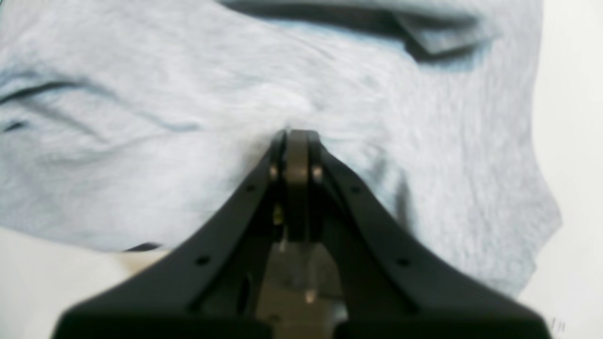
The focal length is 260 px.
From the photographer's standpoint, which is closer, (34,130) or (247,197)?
(247,197)

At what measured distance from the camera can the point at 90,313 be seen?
40 millimetres

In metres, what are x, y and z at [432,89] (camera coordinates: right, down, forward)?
(0.061, -0.038, 0.121)

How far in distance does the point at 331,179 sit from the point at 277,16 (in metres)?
0.087

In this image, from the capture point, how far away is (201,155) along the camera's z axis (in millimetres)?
131

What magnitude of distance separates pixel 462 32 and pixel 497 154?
5.7cm

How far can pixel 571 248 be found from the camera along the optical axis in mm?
114

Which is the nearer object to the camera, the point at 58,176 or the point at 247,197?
the point at 247,197

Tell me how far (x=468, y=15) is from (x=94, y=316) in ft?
0.513

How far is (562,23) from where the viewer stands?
0.356 feet

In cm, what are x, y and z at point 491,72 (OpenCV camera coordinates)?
(8.5, -4.4, 11.5)

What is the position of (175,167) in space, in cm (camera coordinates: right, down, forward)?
(-6.6, -0.1, 13.3)

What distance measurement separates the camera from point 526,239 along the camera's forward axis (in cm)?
11.6

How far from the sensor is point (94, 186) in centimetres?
14.6

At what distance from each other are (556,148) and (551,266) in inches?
2.10

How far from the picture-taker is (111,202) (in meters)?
0.145

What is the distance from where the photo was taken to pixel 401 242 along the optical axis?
0.064 metres

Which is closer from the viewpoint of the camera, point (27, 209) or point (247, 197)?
point (247, 197)

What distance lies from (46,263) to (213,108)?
0.469ft

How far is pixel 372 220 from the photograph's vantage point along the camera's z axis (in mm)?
72

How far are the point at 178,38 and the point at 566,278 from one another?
22.0 centimetres
